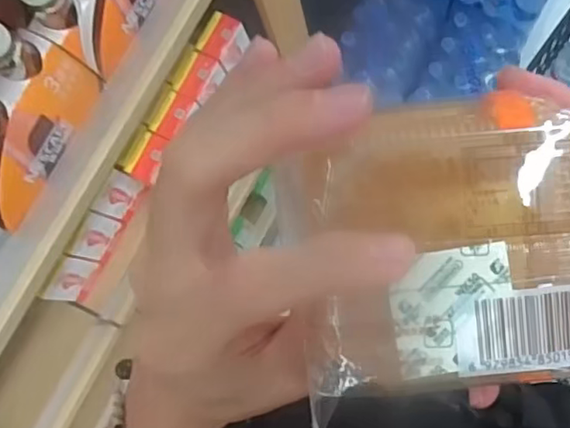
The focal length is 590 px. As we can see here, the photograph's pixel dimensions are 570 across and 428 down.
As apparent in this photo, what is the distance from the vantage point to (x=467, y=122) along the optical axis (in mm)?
157

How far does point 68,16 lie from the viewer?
1.943ft

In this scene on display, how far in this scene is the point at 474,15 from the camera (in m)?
1.255

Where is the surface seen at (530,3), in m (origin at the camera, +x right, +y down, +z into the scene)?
(0.508, -0.431, 1.147)

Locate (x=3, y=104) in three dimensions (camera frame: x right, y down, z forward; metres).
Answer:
(-0.234, -0.093, 0.586)

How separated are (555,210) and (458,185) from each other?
0.092 ft

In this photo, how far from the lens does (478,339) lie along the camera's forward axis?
159mm

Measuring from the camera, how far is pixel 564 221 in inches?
5.96

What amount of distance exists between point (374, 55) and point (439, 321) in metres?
1.191

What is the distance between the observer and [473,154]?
154mm

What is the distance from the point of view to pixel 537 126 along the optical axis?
15.2 cm

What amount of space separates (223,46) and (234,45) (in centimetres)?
2.4

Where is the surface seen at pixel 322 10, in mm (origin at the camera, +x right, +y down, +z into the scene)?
(138, -628, 1880)

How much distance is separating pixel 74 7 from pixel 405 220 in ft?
1.705

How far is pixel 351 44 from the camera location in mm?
1293

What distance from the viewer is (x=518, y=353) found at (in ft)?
0.515
